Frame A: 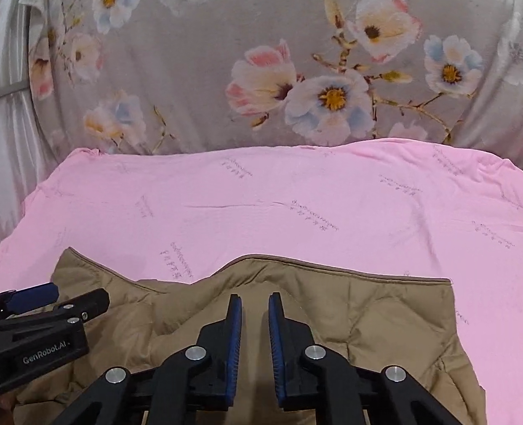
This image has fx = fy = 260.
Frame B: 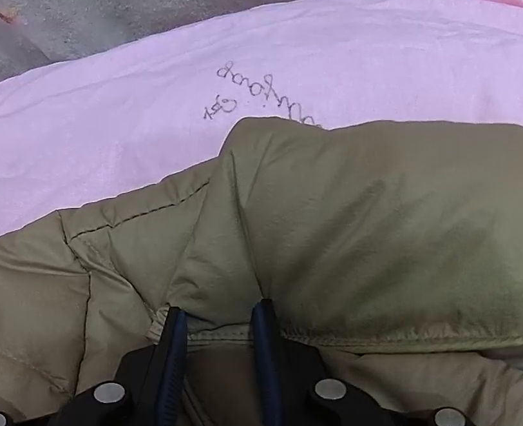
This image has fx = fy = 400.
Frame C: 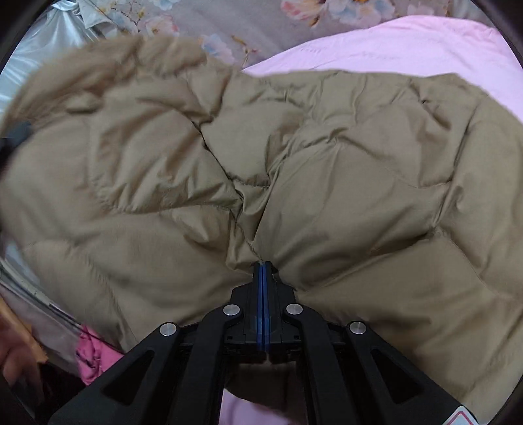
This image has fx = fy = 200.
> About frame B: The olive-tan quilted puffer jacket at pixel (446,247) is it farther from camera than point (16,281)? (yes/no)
no
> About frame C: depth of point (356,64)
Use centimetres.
Maybe 29.4 cm.
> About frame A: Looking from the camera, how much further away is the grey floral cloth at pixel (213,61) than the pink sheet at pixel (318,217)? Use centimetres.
12.5 cm farther.
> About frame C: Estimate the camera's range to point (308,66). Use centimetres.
About 38.9 cm.
